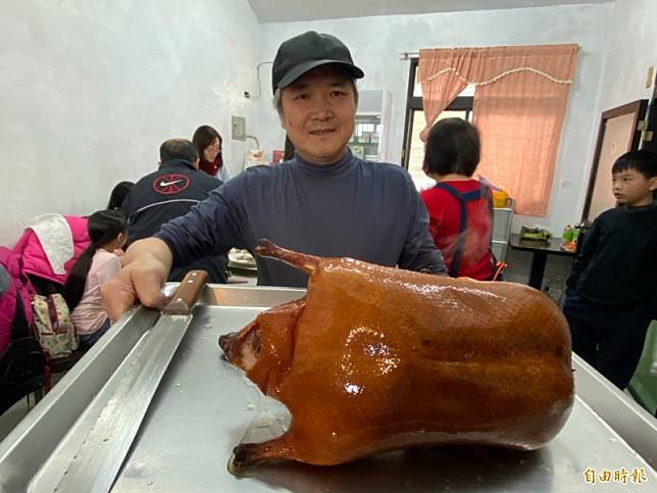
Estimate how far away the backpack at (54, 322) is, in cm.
177.7
